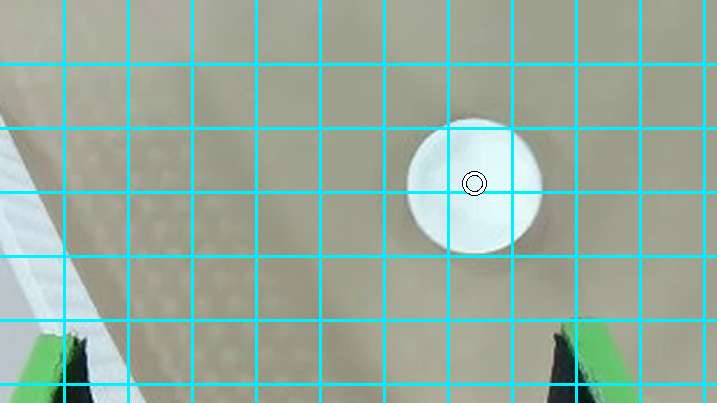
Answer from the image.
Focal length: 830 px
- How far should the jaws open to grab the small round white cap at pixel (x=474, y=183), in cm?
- 5.4cm
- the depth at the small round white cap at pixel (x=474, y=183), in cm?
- 32.4cm
